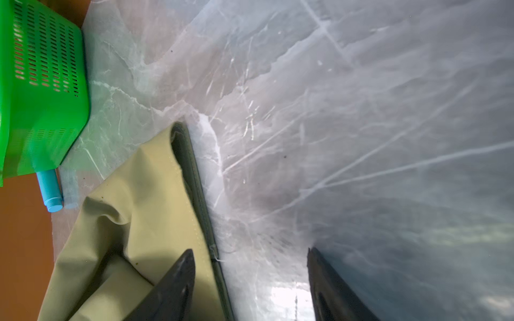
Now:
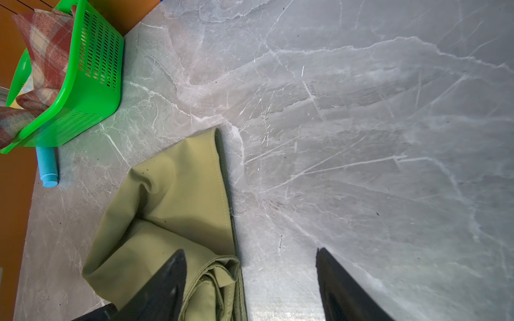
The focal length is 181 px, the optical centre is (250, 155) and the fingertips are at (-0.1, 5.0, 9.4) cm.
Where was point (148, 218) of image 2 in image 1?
[122, 257]
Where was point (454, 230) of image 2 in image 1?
out of view
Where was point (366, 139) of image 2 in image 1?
[478, 91]
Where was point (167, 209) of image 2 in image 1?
[136, 247]
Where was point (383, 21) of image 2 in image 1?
out of view
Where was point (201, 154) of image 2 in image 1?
[161, 167]
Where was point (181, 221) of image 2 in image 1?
[155, 265]
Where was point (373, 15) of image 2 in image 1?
out of view
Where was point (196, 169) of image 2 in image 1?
[159, 188]
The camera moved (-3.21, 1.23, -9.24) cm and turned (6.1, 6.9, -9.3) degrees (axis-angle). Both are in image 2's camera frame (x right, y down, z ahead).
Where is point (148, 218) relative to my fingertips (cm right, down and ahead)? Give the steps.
Same point in image 1: (122, 257)
Lens distortion: small
Without the rotation = (122, 257) rotated by (-6.1, -6.9, 9.3) degrees = (55, 269)
Shift in x = 55 - 148 = -93 px
Pixels from centre = 55 - 250 = -195 px
Depth = (focal length * move right - pixels from centre * move ahead) / shift = (181 * (-3.21) - (-195) * (-9.24)) / (-93) = (-581.01 - 1801.8) / (-93) = -2382.81 / (-93) = 25.6 cm
Right of the camera ≈ -14.5 cm
Down from the camera ≈ 8.5 cm
From the fingertips = (right, down, depth) - fingertips = (-14.5, 8.5, 25.6) - (-0.1, 5.0, 9.4) = (-14.4, 3.5, 16.2) cm
Between the fingers? no
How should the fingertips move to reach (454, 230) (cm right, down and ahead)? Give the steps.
Same point in image 1: out of view, so can't triangulate
Estimated depth ≈ 13.2 cm
Right of the camera ≈ 14.9 cm
Down from the camera ≈ 5.2 cm
From the fingertips = (right, down, depth) - fingertips = (14.9, 5.2, 13.2) - (-0.1, 5.0, 9.4) = (15.0, 0.2, 3.8) cm
Between the fingers? no
